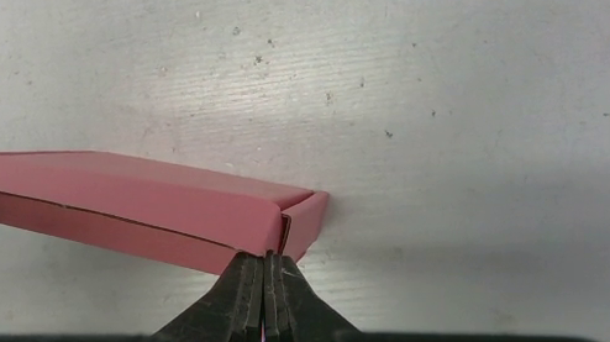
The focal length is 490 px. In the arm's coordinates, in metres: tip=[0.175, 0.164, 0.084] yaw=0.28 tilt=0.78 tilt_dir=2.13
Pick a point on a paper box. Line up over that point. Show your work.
Paper box: pixel (162, 211)
Spot straight below the gripper: (255, 243)
Offset right in the picture ≈ -0.033 m
Offset up in the picture ≈ 0.007 m
Picture right, in the arm's axes = (cos(yaw), sin(yaw)) = (cos(0.28), sin(0.28)) = (0.961, 0.276)
Picture up, in the arm's axes = (-sin(yaw), cos(yaw)) = (-0.276, 0.961)
Move = offset right × picture right + offset up × picture up = -0.033 × (0.961, 0.276) + 0.007 × (-0.276, 0.961) = (-0.034, -0.002) m
Target = tip + move = (0.175, 0.164) + (-0.034, -0.002) = (0.141, 0.162) m
Distance to move = √((-0.034)² + (-0.002)²) = 0.034 m
Lined up before moving (within 0.02 m)? 0.034 ≥ 0.02, so no
